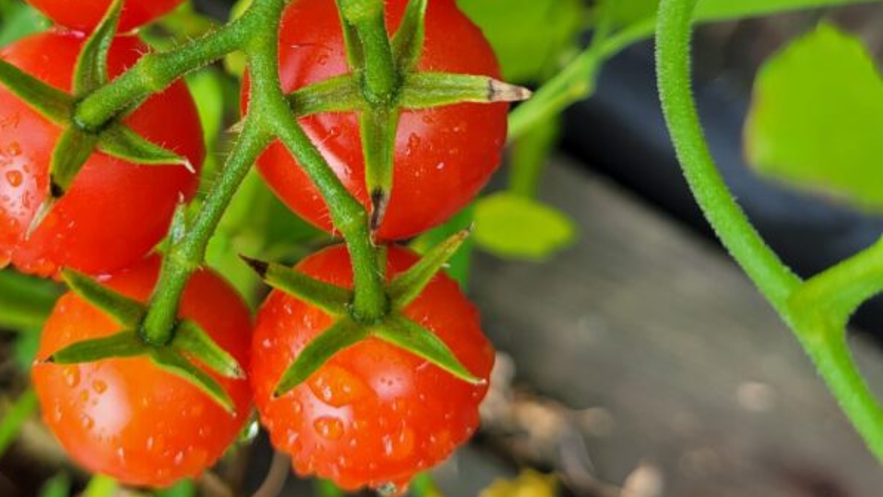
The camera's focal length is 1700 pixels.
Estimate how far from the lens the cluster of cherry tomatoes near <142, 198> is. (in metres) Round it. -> 0.18 m
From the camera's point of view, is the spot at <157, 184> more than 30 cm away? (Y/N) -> N
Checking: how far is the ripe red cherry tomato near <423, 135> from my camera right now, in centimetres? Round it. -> 18 cm
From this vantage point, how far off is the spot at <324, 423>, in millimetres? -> 184 mm
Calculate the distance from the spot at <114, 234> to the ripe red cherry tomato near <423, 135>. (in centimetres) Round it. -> 4 cm
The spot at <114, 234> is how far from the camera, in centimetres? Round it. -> 19 cm
